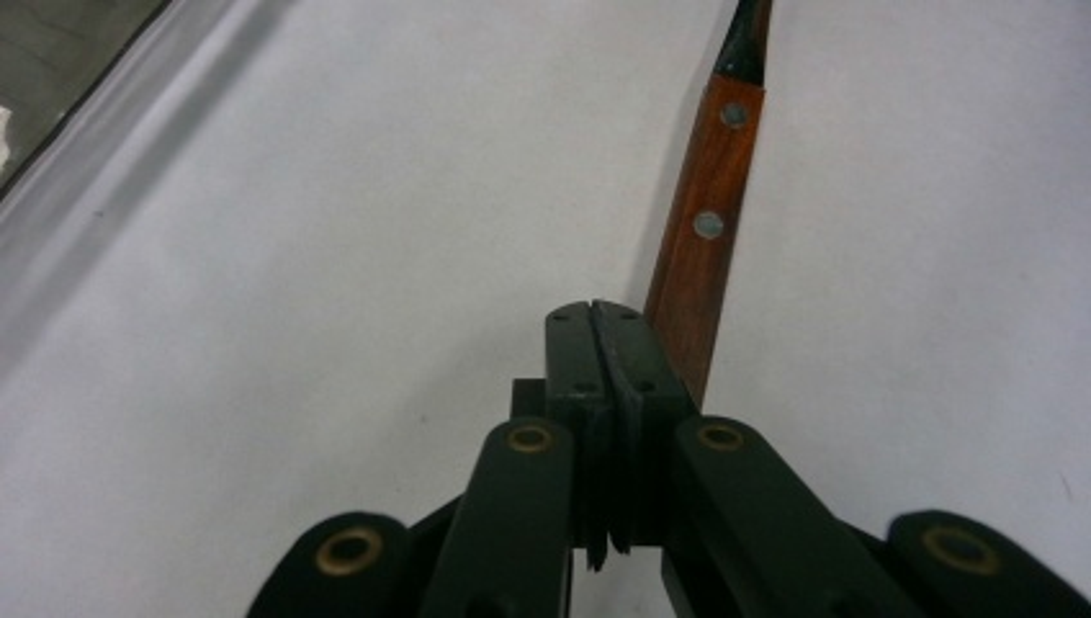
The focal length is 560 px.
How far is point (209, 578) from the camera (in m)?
0.108
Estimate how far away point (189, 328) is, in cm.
11.9
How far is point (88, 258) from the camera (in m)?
0.122
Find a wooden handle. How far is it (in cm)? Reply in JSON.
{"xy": [701, 243], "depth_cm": 11.1}
